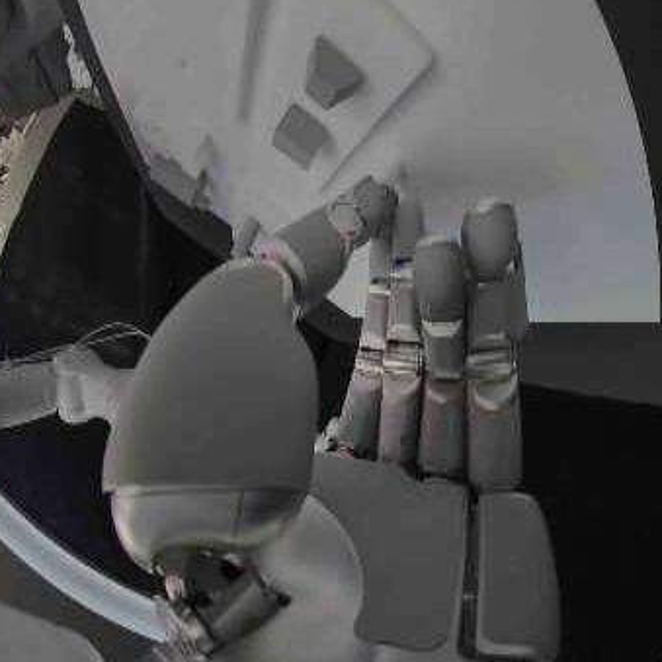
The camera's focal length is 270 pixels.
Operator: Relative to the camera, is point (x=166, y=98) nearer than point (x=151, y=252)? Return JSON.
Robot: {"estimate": true}
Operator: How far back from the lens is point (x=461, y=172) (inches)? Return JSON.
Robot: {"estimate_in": 4.2}
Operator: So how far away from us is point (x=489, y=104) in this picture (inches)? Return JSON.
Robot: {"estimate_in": 2.9}
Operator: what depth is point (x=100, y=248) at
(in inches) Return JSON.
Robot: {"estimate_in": 36.5}
